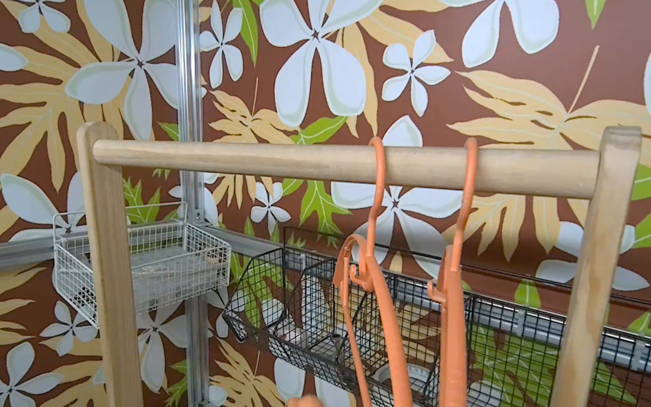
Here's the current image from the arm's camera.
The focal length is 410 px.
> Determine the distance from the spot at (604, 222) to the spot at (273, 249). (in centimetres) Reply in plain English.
I get 55.9 cm.
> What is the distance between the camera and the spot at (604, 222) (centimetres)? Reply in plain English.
It's 25.1 cm away.
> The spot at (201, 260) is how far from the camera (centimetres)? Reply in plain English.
That's 79.5 cm.
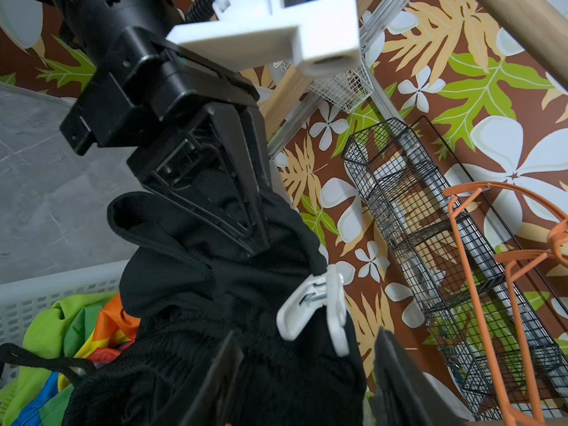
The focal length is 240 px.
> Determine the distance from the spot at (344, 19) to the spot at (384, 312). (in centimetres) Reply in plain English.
I get 61.9 cm.
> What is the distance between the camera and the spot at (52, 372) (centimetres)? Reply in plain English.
It's 24.6 cm away.
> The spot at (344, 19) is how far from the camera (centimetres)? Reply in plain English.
That's 9.7 cm.
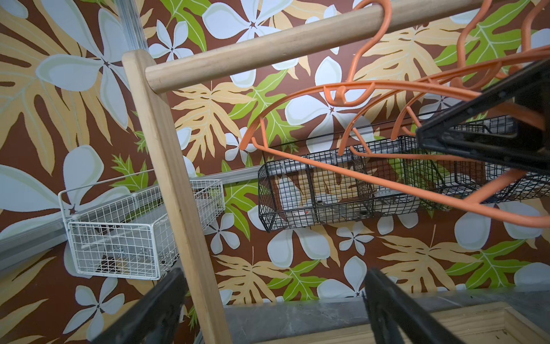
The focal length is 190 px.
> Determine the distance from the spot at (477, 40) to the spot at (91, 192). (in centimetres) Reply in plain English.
I get 84.0 cm.
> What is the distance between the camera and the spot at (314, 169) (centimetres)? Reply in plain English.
It's 52.1 cm away.
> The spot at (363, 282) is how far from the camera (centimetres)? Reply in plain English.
That's 56.5 cm.
